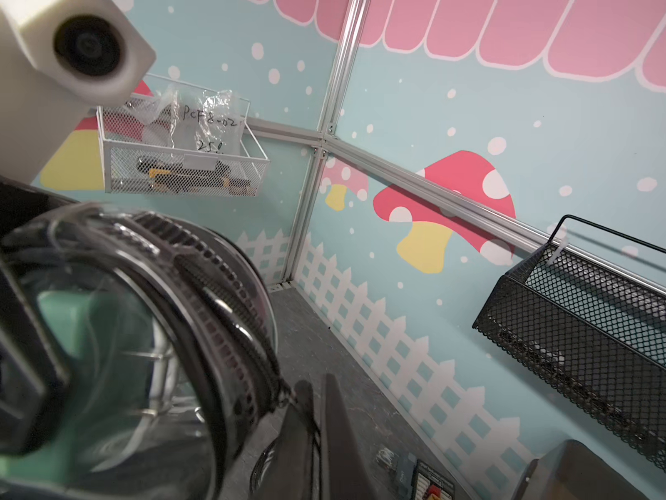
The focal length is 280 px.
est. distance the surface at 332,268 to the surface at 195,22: 59.2 cm
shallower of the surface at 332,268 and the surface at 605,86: The surface at 605,86
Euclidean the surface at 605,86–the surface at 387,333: 53.8 cm
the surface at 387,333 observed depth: 68.6 cm
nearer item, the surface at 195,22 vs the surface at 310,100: The surface at 195,22
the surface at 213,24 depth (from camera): 47.7 cm
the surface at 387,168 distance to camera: 60.1 cm
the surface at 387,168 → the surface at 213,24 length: 41.3 cm
